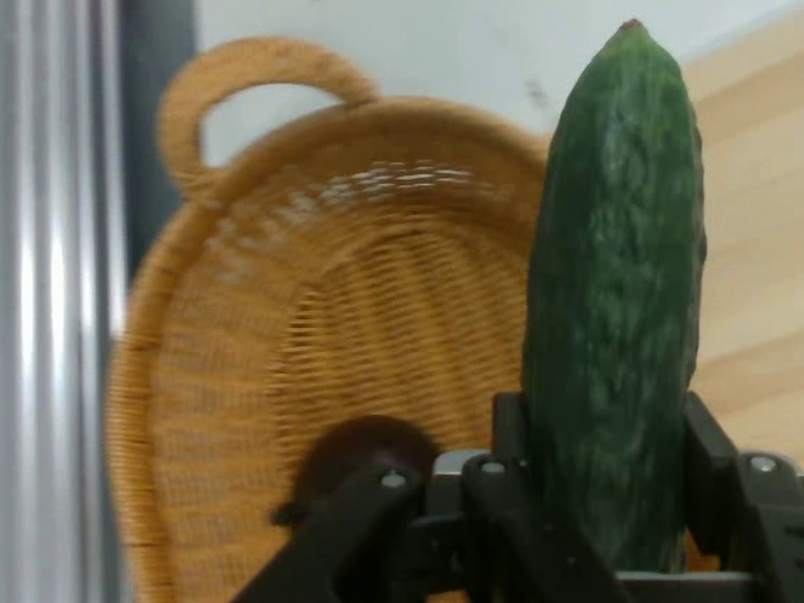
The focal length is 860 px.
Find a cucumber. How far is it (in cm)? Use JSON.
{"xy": [617, 254], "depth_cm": 15.1}
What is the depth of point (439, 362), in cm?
43.3
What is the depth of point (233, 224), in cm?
43.9
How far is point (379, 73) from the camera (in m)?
0.481
